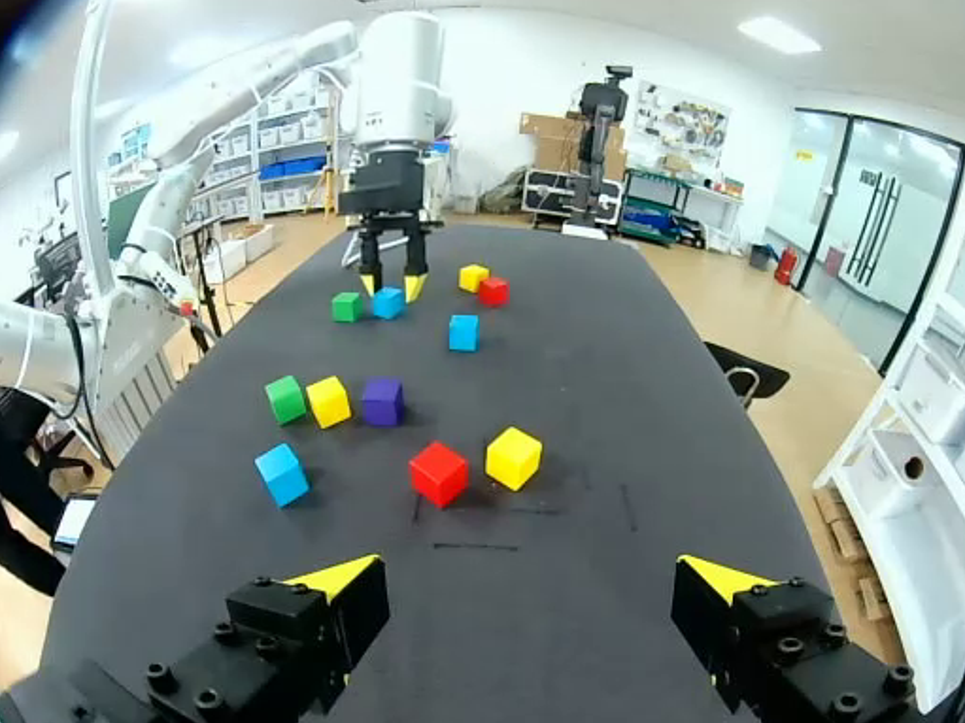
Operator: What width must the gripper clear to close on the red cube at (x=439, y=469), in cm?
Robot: Roughly 4.3 centimetres.
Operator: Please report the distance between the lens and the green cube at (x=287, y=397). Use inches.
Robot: Estimated at 12.0 inches.
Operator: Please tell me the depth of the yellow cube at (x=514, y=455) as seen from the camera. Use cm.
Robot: 29.2 centimetres.
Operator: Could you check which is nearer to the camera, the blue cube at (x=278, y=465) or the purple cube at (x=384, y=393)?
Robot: The blue cube is closest.
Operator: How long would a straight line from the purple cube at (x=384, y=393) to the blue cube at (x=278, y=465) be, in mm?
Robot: My estimate is 112 millimetres.
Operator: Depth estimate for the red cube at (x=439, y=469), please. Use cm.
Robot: The red cube at (x=439, y=469) sits about 27.1 centimetres away.
